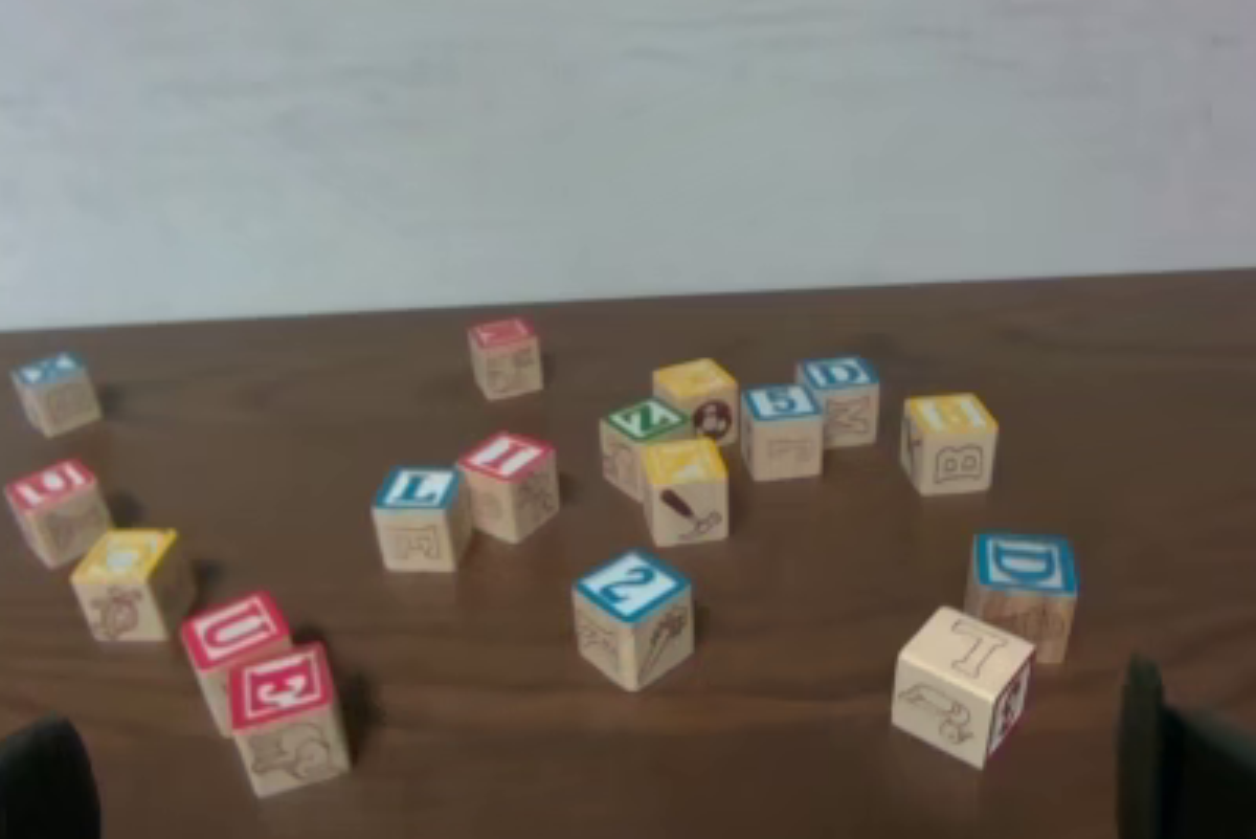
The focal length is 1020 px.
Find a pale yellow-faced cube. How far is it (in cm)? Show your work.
Pixel: (946, 419)
Edges: (949, 397), (949, 491)
Size in pixels = 491 - 397 = 94 px
Real size ~ 4.0 cm
Distance = focal length * real size / size in pixels = 1020 * 4.0 / 94 = 43.4 cm
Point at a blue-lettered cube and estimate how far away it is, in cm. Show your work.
Pixel: (1025, 567)
Edges: (967, 587), (1076, 603)
Size in pixels = sqrt((1076 - 967)**2 + (603 - 587)**2) = 110 px
Real size ~ 3.3 cm
Distance = focal length * real size / size in pixels = 1020 * 3.3 / 110 = 30.6 cm
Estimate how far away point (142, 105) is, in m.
0.576
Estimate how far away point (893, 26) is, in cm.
54.2
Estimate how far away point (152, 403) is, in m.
0.548
